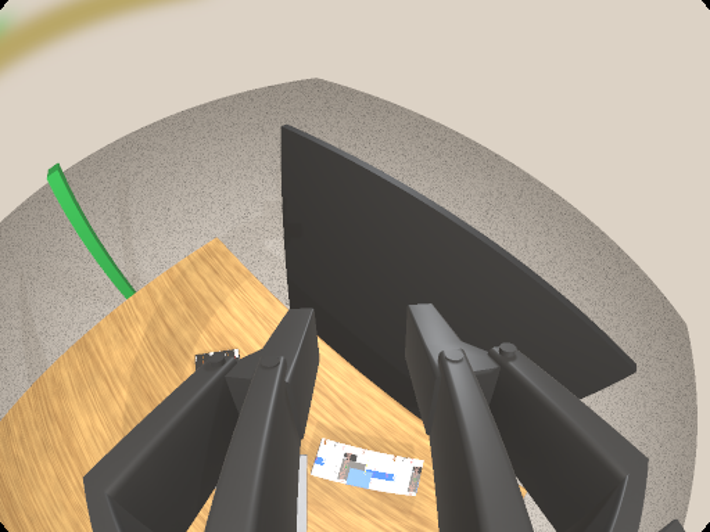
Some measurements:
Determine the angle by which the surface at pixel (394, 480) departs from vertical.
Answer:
about 90 deg
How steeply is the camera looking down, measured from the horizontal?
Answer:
about 51 deg
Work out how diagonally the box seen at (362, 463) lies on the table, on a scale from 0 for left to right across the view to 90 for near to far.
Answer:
about 15 deg
